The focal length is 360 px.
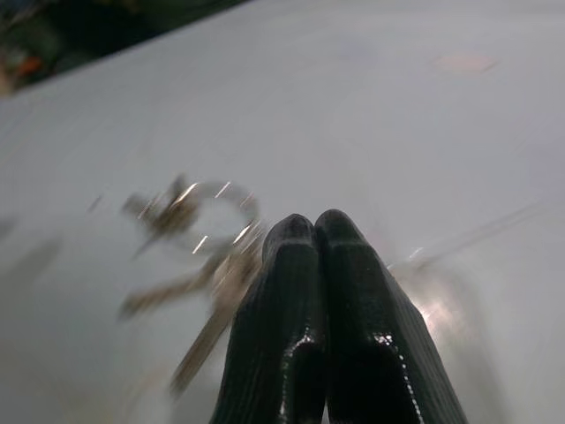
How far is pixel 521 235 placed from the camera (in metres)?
0.14

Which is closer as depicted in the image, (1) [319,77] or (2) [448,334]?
(2) [448,334]

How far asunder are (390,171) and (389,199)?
2.3 cm

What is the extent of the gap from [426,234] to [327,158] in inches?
2.93

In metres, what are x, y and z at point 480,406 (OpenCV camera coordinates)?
(0.052, 0.053, 0.095)

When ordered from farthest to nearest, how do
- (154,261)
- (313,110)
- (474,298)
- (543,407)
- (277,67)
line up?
1. (277,67)
2. (313,110)
3. (154,261)
4. (474,298)
5. (543,407)

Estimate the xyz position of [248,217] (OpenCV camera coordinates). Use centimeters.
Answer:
(-1.6, 0.5, 16.6)

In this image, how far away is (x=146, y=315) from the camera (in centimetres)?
12.5

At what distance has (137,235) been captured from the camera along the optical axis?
0.17 m

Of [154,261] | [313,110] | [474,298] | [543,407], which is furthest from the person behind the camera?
[313,110]

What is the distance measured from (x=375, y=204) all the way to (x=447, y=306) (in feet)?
0.19

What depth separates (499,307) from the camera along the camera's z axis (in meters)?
0.12

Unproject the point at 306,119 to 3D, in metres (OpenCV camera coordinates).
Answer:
(0.016, -0.059, 0.243)

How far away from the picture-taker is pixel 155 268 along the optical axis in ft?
0.49

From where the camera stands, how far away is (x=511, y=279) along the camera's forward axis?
0.12 m

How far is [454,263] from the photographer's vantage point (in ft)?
0.44

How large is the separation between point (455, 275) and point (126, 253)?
0.445ft

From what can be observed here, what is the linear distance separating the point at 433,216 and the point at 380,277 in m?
0.10

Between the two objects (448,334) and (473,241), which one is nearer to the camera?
(448,334)

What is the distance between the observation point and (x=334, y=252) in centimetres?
7.5

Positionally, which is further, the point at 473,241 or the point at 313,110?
the point at 313,110

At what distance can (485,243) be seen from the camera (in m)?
0.14
